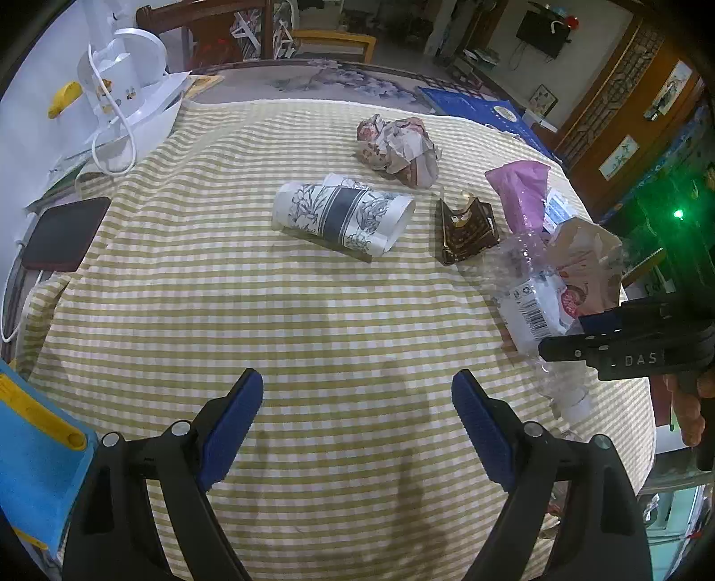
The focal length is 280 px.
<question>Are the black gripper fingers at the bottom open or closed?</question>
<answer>open</answer>
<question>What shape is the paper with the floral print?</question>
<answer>cylindrical, like a cup</answer>
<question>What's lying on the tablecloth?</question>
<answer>paper cup, crumpled paper, plastic bottle, wrappers, purple cup-like item</answer>
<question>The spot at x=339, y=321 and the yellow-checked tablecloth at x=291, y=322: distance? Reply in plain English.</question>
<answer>roughly 1.3 inches</answer>
